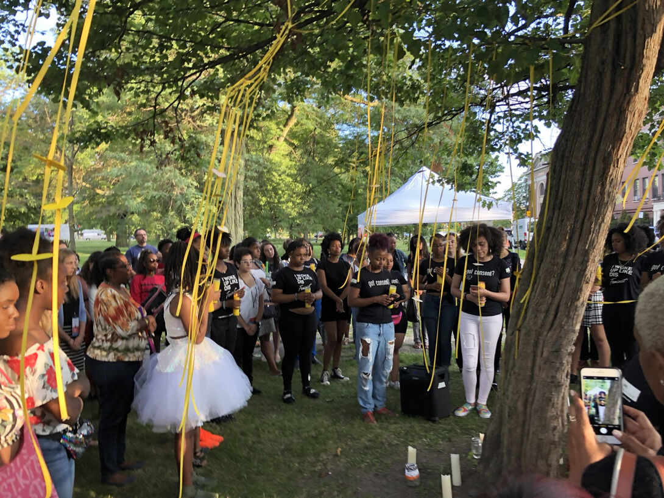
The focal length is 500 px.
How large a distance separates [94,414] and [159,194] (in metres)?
14.1

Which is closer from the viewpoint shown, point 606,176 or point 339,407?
point 606,176

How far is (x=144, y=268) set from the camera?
629 cm

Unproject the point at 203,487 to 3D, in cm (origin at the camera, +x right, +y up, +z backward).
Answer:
(-96, -178, -375)

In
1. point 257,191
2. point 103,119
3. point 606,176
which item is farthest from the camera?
point 257,191

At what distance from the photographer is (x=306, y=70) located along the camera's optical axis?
5223 mm

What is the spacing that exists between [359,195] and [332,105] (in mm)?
4279

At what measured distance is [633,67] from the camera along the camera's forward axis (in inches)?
113

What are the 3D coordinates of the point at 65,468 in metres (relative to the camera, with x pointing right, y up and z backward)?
(-1.24, -1.02, -2.33)

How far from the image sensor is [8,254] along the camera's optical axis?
81.0 inches

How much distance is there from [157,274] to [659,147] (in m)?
6.83

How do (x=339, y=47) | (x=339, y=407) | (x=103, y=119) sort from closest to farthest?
(x=339, y=47) < (x=339, y=407) < (x=103, y=119)

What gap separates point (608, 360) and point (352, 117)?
711 cm

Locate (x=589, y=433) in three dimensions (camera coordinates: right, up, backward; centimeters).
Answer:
(67, -48, -130)

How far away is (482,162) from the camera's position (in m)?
3.24

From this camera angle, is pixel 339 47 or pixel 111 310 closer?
pixel 111 310

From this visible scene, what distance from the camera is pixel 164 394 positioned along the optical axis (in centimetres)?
342

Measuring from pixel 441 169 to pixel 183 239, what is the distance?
5.20 m

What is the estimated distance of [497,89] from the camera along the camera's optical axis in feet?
16.0

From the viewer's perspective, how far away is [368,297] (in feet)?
16.6

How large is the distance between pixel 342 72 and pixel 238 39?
136 centimetres

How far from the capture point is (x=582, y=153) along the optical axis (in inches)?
120

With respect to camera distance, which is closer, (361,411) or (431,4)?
(431,4)
